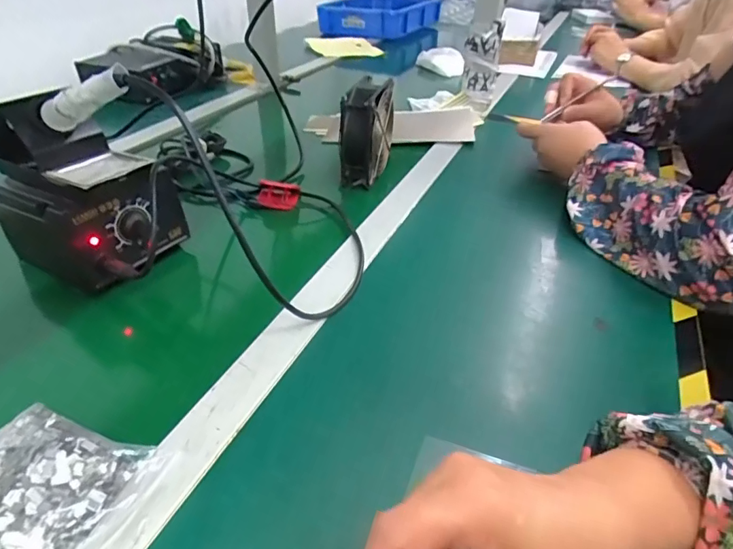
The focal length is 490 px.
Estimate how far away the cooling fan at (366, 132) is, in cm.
66.1
